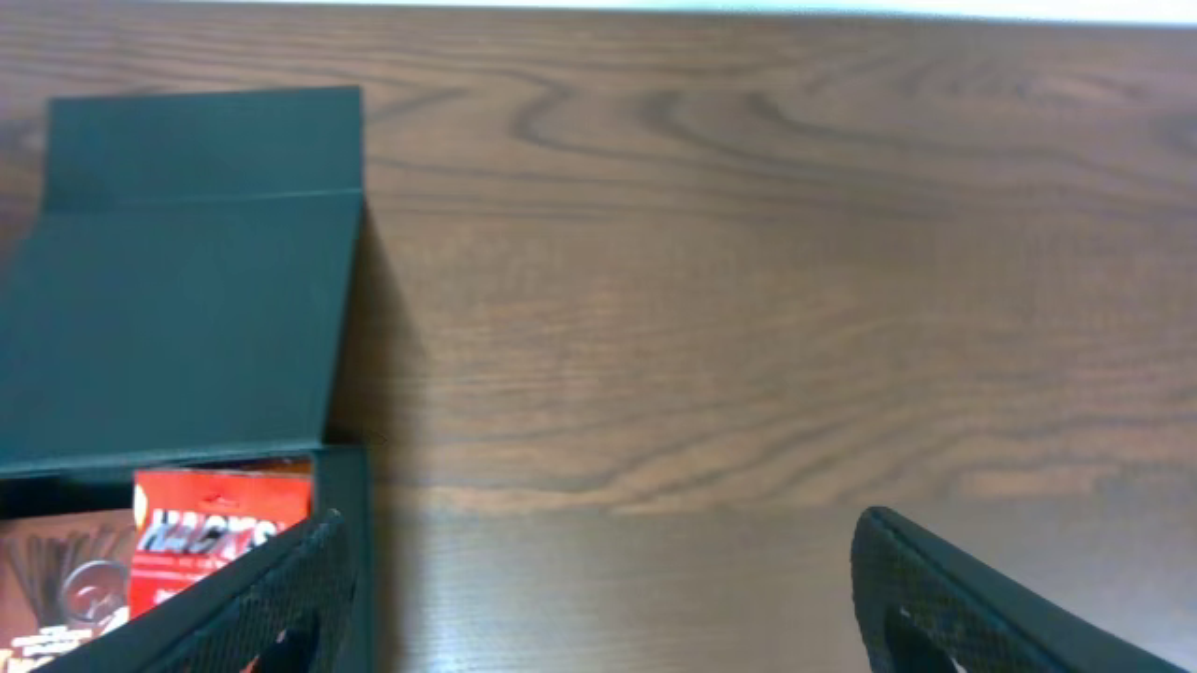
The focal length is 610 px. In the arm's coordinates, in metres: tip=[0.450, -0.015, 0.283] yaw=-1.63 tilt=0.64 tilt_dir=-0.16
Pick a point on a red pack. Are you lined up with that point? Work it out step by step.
Red pack: at (210, 515)
Spot straight below the gripper: (561, 485)
Offset right in the picture ≈ -0.181 m
Offset up in the picture ≈ -0.014 m
Picture right, in the arm's axes = (cos(yaw), sin(yaw)) = (cos(-1.63), sin(-1.63)) = (-0.059, -0.998)
Picture up, in the arm's axes = (-sin(yaw), cos(yaw)) = (0.998, -0.059)
Move = offset right · picture right + offset up · picture up = -0.181 · (-0.059, -0.998) + (-0.014) · (0.998, -0.059) = (-0.003, 0.181) m
Target = tip + move = (0.450, -0.015) + (-0.003, 0.181) = (0.447, 0.166) m
Length of the move = √((-0.003)² + 0.181²) = 0.181 m
Lined up (within 0.02 m)? 0.181 ≥ 0.02, so no
